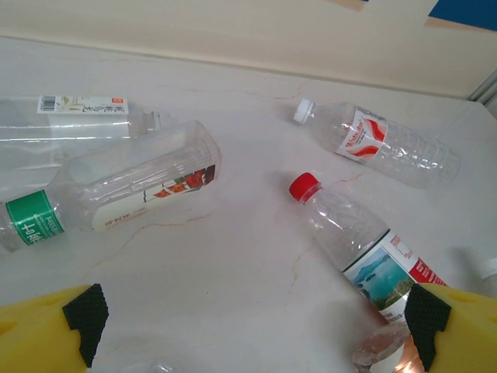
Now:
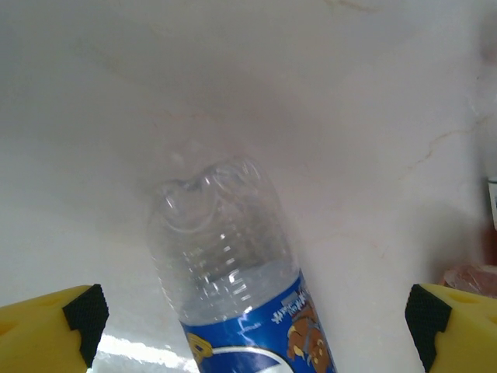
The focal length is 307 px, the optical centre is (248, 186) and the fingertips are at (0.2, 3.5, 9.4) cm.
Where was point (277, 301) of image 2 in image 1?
out of view
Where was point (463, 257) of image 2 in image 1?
[363, 332]
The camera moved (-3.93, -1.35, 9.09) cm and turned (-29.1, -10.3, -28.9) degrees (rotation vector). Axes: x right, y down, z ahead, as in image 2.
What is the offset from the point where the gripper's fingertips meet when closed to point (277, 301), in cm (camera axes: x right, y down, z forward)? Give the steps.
In image 1: out of view, so can't triangulate
Depth by eye ≈ 13.4 cm
Right of the camera = (x - centre x) · depth / focal length = (277 - 248) · 13.4 / 307 = 1.3 cm
Down from the camera = (y - centre y) · depth / focal length = (301 - 186) · 13.4 / 307 = 5.0 cm
From the fingertips = (right, down, depth) - fingertips = (1.3, 5.0, 13.4) - (0.2, 3.5, 9.4) = (1.1, 1.5, 4.0) cm
Between the fingers? no
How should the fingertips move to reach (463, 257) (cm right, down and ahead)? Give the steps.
In image 1: (363, 332)
Lens distortion: small
Without the rotation = (363, 332) rotated by (29.1, 10.3, 28.9) degrees = (364, 222)
Shift in x = 364 - 463 = -99 px
Pixels from centre = 364 - 248 = 116 px
Depth = (focal length · move right - pixels from centre · move ahead) / shift = (307 · (-3.93) - 116 · 9.09) / (-99) = (-1206.51 - 1054.44) / (-99) = -2260.95 / (-99) = 22.8 cm
Right of the camera ≈ 16.2 cm
Down from the camera ≈ 5.4 cm
From the fingertips = (right, down, depth) - fingertips = (16.2, 5.4, 22.8) - (0.2, 3.5, 9.4) = (16.0, 1.9, 13.4) cm
Between the fingers? no
